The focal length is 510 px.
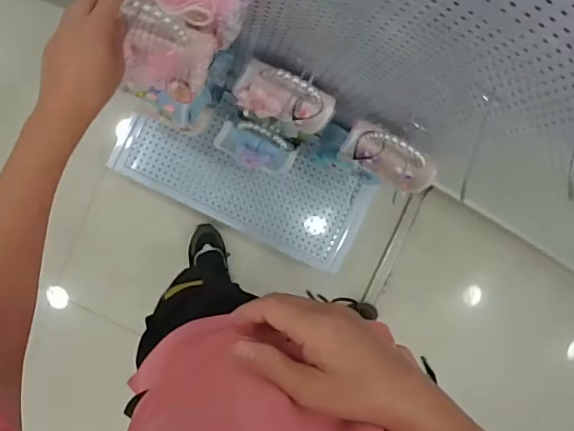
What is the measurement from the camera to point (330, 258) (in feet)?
4.010

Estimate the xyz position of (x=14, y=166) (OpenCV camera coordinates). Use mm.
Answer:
(-214, -41, 363)

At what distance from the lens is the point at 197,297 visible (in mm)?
699

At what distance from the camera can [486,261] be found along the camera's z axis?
59.30 inches

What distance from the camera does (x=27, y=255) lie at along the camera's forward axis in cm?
34.9

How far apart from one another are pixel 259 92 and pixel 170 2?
0.250 metres

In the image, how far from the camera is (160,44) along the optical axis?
0.539 m

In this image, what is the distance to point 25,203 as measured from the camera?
0.345 m

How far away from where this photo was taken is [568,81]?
43.1 cm

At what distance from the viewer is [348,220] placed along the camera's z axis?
1.210 metres

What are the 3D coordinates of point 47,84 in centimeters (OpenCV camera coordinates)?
(-20.2, -11.5, 39.3)

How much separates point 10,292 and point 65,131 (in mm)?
135

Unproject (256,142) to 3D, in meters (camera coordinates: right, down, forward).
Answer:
(-0.056, -0.137, 0.958)

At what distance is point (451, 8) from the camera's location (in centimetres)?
42.7
